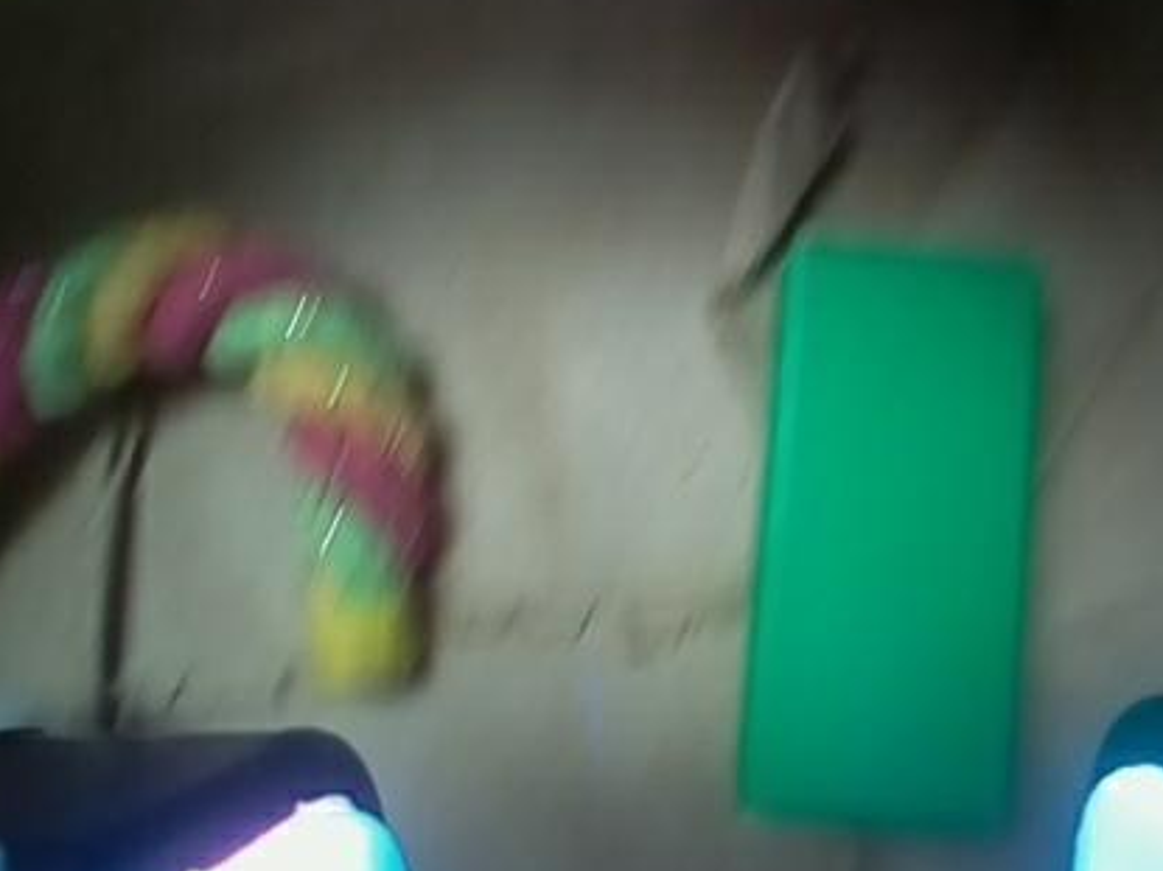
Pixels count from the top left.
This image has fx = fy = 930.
real length of the green block?
A) 8.7 centimeters
B) 6.2 centimeters
Answer: B) 6.2 centimeters
What's the actual width across the green block?
A) 4.4 centimeters
B) 1.8 centimeters
C) 6.7 centimeters
D) 2.8 centimeters
Answer: D) 2.8 centimeters
